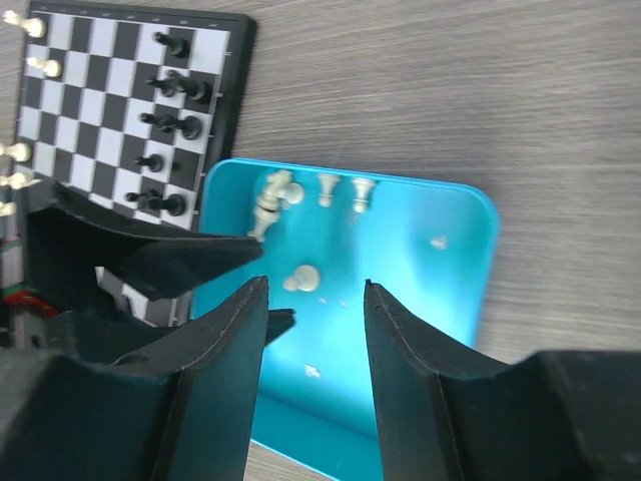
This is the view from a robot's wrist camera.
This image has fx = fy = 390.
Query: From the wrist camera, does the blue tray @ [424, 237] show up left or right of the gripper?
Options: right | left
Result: right
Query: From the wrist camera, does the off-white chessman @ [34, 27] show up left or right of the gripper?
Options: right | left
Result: left
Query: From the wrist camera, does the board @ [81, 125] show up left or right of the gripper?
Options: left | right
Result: left
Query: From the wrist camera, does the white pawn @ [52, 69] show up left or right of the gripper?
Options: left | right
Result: left
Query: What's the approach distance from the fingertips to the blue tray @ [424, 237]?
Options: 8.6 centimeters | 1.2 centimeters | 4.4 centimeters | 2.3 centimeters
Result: 8.6 centimeters
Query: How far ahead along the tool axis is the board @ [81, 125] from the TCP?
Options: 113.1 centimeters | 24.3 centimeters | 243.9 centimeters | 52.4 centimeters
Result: 24.3 centimeters
